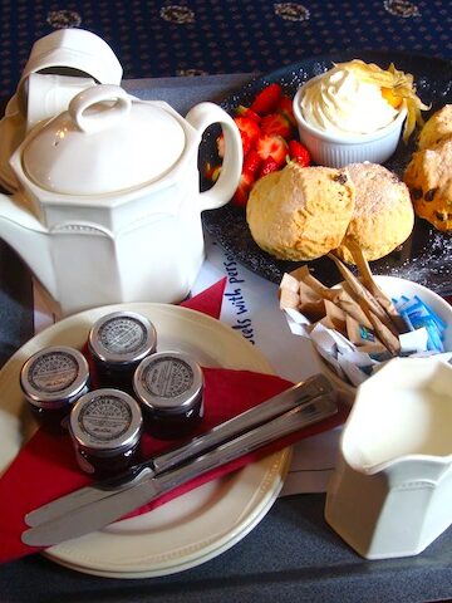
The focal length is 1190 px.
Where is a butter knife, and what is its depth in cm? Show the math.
Position in the image: (175, 478)
Edges: (26, 543), (333, 402)
Apparent size = sqrt((333 - 26)^2 + (543 - 402)^2) = 338 px
Actual size ≈ 19.0 cm
Distance = focal length * actual size / apparent size = 1190 * 19.0 / 338 = 66.9 cm
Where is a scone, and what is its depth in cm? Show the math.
Position in the image: (300, 211)
Edges: (250, 230), (353, 190)
Apparent size = sqrt((353 - 250)^2 + (230 - 190)^2) = 110 px
Actual size ≈ 7.2 cm
Distance = focal length * actual size / apparent size = 1190 * 7.2 / 110 = 77.9 cm
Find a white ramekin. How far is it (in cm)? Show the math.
Position in the image: (347, 142)
Edges: (299, 133), (396, 146)
Apparent size = sqrt((396 - 299)^2 + (146 - 133)^2) = 98 px
Actual size ≈ 7.2 cm
Distance = focal length * actual size / apparent size = 1190 * 7.2 / 98 = 87.4 cm
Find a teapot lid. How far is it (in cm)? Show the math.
Position in the image: (103, 143)
Edges: (23, 160), (182, 128)
Apparent size = sqrt((182 - 23)^2 + (160 - 128)^2) = 162 px
Actual size ≈ 10.0 cm
Distance = focal length * actual size / apparent size = 1190 * 10.0 / 162 = 73.5 cm
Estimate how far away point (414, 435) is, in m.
0.638
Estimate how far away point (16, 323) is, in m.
0.798
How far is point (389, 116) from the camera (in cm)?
87.9
